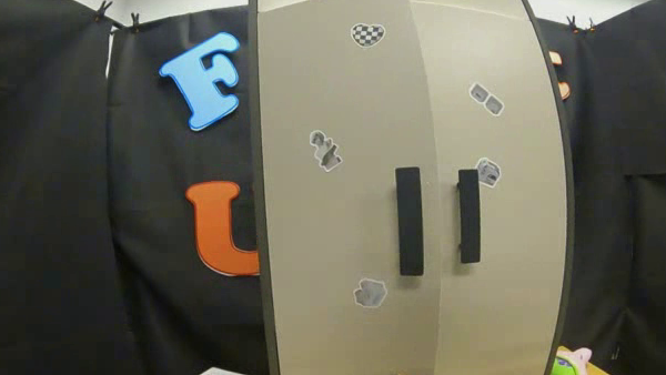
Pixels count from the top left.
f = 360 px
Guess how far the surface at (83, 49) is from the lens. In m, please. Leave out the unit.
0.763
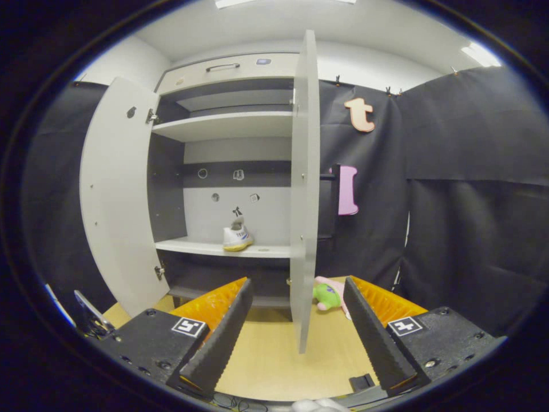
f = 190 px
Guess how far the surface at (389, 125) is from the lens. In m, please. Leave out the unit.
0.885
